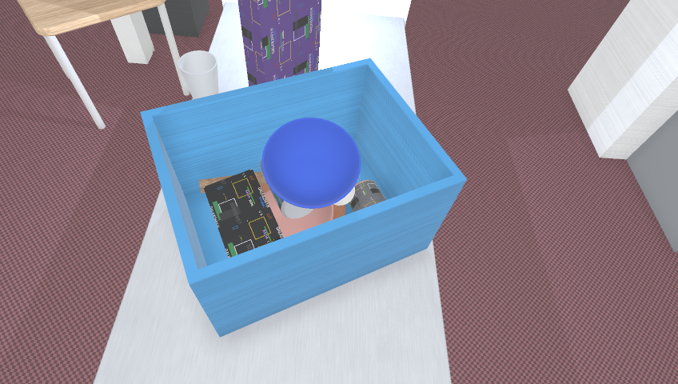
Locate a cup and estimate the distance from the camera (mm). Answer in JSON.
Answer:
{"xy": [198, 66], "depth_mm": 906}

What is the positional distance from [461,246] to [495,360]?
15.69 inches

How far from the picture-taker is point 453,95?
1965mm

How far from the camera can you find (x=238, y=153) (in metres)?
0.745

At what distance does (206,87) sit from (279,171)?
37.4 centimetres

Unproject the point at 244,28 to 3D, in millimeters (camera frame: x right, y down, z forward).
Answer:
(-183, -316, 765)

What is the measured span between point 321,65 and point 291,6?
29.7 centimetres

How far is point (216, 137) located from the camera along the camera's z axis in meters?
0.689

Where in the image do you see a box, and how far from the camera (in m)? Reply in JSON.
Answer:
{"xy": [242, 213], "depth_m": 0.569}

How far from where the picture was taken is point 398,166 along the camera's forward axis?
2.389ft

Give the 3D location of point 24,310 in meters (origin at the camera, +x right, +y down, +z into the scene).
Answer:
(-0.965, 0.362, 1.213)

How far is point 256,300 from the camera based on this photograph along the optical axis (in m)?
0.579

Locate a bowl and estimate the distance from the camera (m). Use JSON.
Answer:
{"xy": [311, 162], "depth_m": 0.649}

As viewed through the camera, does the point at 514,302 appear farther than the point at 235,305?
Yes

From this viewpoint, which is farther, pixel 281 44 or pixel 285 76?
pixel 285 76

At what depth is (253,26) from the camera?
73.9 cm

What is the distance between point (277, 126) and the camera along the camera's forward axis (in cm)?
73.6

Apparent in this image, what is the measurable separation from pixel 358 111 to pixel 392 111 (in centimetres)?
13.4

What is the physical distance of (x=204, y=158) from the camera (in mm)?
715

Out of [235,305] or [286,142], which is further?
[286,142]
